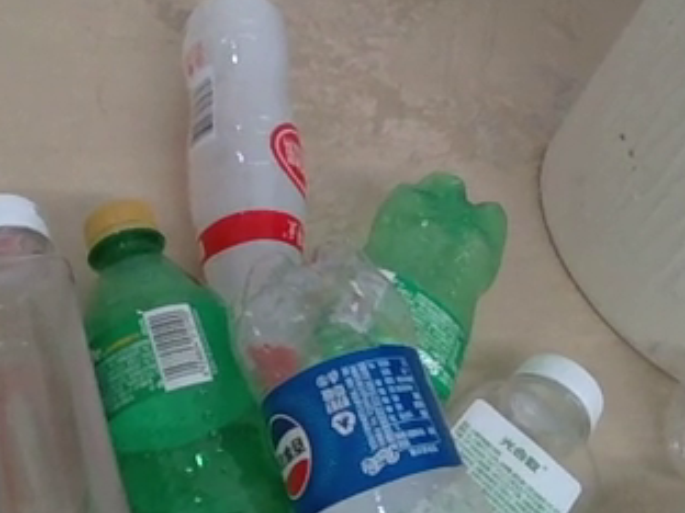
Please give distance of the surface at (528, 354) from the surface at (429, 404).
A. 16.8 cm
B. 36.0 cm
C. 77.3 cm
A
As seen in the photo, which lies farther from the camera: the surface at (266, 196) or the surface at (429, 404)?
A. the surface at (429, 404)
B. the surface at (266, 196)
B
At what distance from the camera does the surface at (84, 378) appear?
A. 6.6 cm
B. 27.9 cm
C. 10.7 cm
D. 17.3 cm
B
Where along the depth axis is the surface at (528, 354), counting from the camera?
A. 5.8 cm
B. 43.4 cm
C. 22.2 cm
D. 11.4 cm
B
